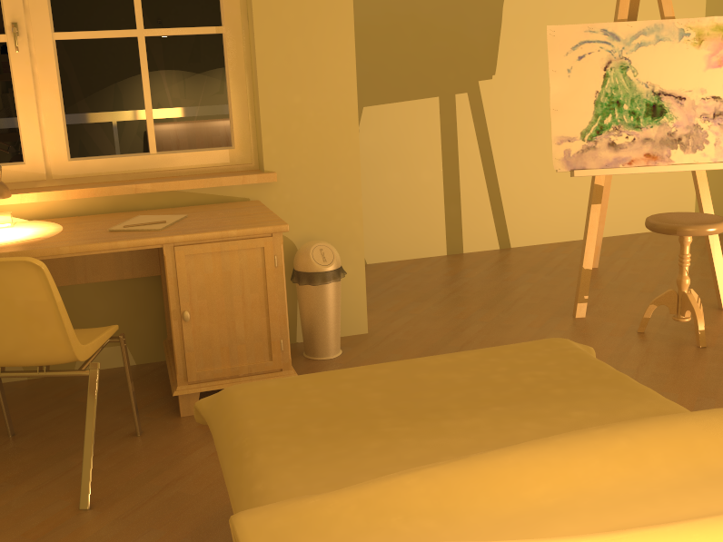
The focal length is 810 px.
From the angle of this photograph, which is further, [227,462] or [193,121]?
[193,121]

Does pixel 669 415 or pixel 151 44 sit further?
pixel 151 44

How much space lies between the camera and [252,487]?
5.70ft

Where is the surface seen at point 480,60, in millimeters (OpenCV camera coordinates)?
(783, -1394, 5344)

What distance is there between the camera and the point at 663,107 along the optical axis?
4006mm

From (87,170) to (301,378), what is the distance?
1.82m

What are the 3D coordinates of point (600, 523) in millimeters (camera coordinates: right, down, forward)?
(450, 475, 1531)

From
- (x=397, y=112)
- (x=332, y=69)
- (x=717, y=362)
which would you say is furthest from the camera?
(x=397, y=112)

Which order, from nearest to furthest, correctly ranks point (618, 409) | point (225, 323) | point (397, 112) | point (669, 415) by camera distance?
1. point (669, 415)
2. point (618, 409)
3. point (225, 323)
4. point (397, 112)

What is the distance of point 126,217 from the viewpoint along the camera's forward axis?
3.37 metres

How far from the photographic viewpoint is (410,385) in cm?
222

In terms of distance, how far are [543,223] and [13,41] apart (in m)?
3.70

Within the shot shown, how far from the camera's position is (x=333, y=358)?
368 centimetres

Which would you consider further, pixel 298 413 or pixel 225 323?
pixel 225 323

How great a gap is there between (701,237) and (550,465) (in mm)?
4624

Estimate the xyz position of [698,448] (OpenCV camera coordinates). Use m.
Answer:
(0.72, 0.38, 1.74)

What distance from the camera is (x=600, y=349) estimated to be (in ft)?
11.9

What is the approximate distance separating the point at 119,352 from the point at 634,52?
9.42 ft

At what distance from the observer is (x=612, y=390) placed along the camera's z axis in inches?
83.7

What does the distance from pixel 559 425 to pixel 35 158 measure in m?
2.61

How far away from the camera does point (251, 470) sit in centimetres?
180

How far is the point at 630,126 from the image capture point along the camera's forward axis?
13.1 feet

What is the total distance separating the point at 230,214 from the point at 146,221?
34 cm
